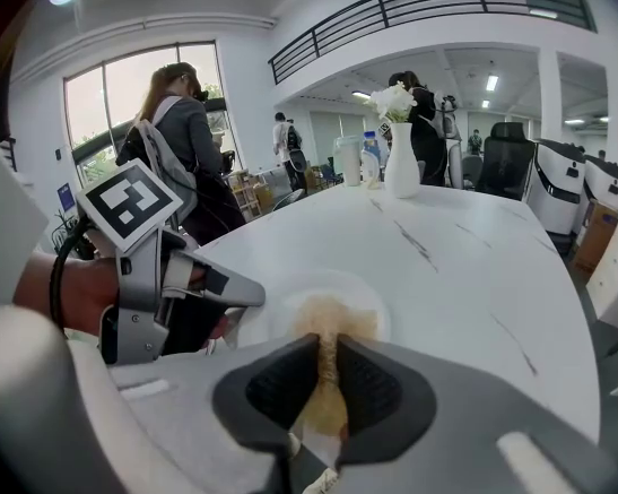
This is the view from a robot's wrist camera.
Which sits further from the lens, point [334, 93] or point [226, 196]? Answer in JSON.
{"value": "point [334, 93]"}

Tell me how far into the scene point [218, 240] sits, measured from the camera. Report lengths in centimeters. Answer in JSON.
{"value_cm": 45.0}

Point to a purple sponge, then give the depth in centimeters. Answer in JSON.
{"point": null, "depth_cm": null}

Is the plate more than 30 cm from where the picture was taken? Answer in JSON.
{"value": false}

